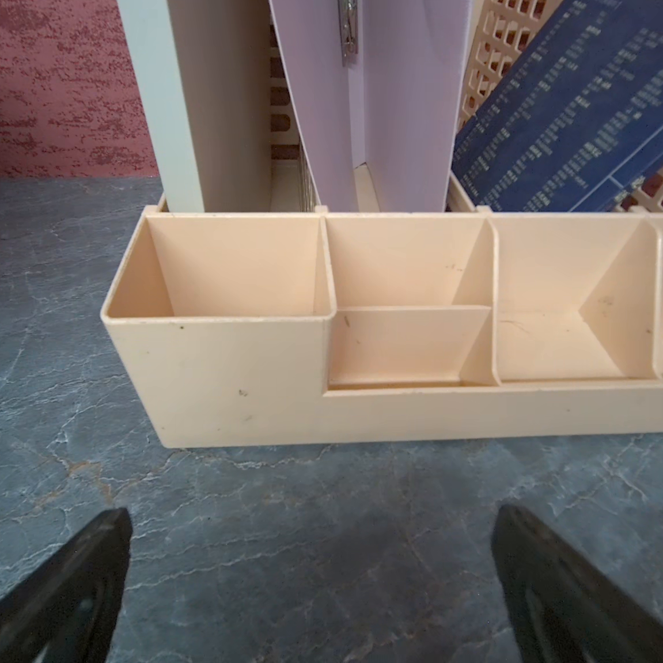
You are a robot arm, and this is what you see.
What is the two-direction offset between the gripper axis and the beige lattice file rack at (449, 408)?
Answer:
6.7 cm to the right, 3.4 cm down
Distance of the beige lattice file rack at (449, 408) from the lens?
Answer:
18.5 cm
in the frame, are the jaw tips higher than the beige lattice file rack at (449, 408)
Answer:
no
